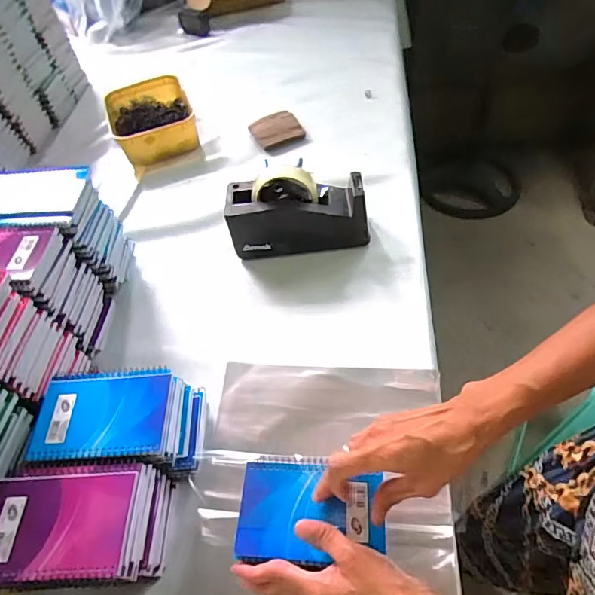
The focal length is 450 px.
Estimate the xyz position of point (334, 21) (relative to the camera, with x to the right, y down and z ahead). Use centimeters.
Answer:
(10.1, -76.2, 124.1)

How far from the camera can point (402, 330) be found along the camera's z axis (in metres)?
0.624

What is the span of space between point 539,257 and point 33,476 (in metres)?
1.829

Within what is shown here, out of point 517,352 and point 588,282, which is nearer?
point 517,352

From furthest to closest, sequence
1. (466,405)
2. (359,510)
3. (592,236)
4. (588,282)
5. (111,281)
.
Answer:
(592,236)
(588,282)
(111,281)
(359,510)
(466,405)

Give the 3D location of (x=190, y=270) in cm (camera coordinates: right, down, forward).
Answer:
(-16.8, -4.2, 70.9)

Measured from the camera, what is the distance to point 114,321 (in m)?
0.651

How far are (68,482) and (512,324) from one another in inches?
57.69

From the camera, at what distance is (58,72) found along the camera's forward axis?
1041 millimetres

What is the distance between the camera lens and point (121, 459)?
42.3 centimetres

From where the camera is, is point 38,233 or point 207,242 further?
point 207,242

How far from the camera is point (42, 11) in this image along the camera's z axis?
3.295 feet

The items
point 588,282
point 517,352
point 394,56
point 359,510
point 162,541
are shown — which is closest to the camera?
point 359,510

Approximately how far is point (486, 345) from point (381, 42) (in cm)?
96.5

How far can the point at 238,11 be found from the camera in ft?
4.134

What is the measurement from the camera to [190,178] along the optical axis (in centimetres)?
84.2

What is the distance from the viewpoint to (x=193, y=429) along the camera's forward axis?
20.05 inches

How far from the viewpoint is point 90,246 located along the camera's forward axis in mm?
607

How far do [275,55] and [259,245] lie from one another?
0.713 m

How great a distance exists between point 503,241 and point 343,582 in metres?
1.754

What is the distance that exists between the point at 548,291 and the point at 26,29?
172.9cm

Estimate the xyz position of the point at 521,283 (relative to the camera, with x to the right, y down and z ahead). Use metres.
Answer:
(0.828, -0.051, 1.659)

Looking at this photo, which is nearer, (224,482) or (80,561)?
(80,561)
